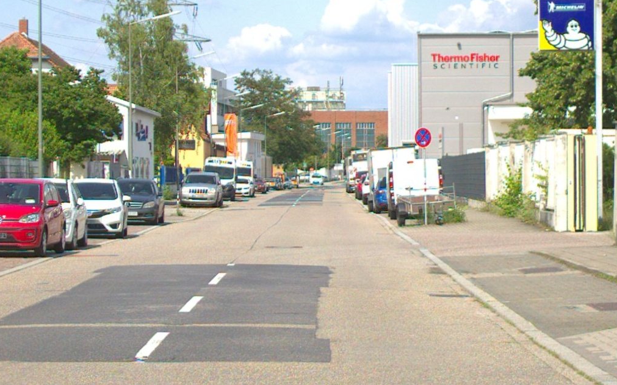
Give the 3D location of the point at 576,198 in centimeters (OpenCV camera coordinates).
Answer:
(686, 16, 5361)

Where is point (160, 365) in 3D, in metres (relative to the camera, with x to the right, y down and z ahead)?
(-1.14, 1.32, 16.05)

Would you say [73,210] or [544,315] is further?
[73,210]

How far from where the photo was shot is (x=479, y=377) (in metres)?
15.4

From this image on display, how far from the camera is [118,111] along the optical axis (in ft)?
259

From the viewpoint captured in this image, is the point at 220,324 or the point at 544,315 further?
the point at 544,315

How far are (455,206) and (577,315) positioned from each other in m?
39.0

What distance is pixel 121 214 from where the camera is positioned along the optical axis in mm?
52513

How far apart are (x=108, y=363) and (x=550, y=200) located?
139 ft

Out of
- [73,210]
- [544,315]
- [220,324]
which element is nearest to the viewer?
[220,324]

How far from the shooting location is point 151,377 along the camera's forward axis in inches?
595

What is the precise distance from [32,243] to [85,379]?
2407 centimetres

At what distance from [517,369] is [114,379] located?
3.13 m

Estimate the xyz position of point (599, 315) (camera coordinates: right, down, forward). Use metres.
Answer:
(3.07, 1.30, 22.10)

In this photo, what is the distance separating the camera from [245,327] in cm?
1998

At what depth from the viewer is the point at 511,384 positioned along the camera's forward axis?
48.6 ft

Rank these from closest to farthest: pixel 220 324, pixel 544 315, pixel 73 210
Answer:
pixel 220 324, pixel 544 315, pixel 73 210

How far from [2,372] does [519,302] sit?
1042cm

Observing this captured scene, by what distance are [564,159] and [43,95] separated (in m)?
27.8

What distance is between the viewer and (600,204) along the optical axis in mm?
53483

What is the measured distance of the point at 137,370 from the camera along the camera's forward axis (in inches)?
611

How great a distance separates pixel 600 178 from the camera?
53628 mm
